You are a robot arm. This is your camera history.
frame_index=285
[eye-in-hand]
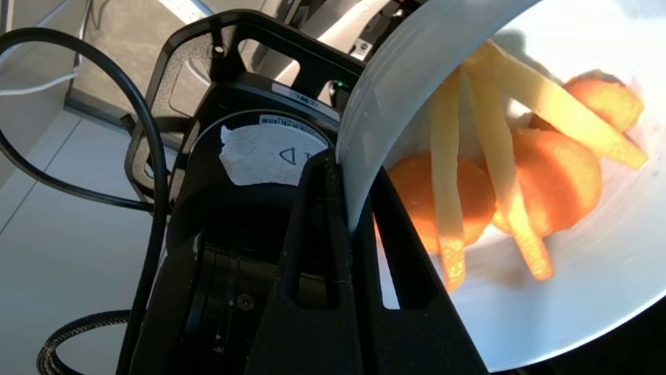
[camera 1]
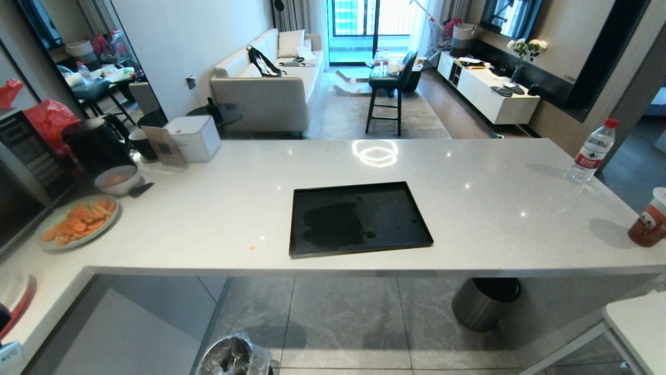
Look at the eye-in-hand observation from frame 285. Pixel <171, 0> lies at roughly 106.6 centimeters from the camera.
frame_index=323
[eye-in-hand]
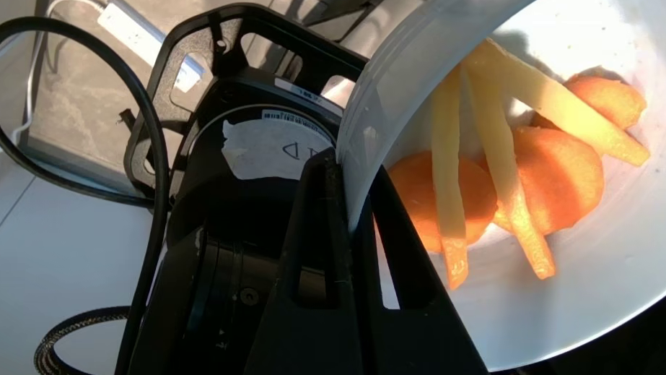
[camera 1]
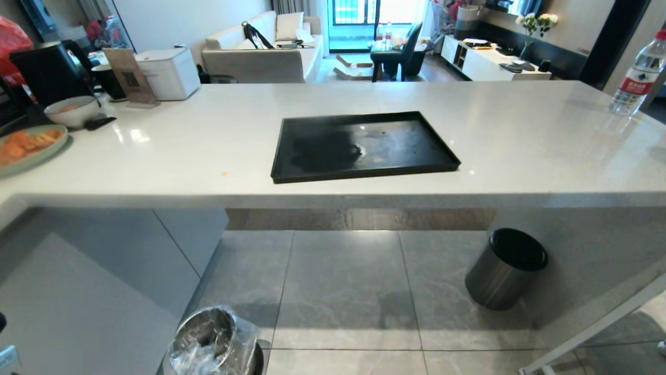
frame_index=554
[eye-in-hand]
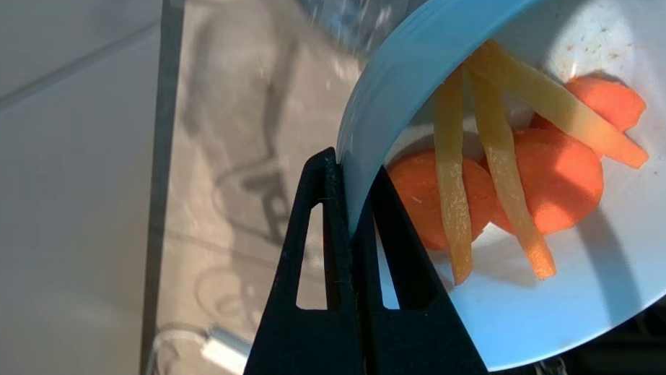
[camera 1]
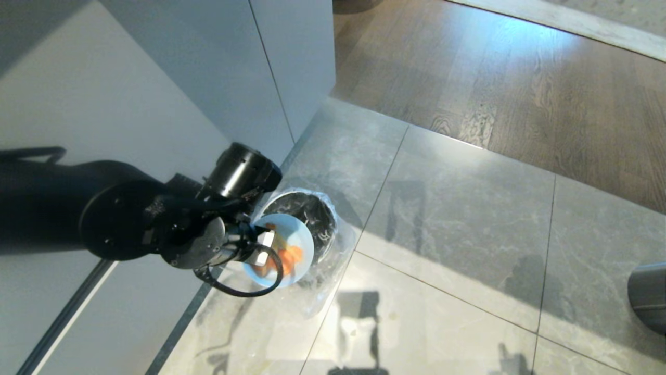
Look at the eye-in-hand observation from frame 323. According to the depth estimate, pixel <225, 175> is 19.3 centimeters from the camera.
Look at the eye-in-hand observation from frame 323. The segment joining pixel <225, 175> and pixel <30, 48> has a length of 83.9 centimeters.
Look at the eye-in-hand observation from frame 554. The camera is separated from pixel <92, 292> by 51.6 centimeters.
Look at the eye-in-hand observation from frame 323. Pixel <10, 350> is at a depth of 78.0 centimeters.
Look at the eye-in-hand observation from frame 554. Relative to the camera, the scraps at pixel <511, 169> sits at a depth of 14.2 centimeters.
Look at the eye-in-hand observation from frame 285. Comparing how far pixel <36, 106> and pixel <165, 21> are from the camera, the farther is pixel <165, 21>.
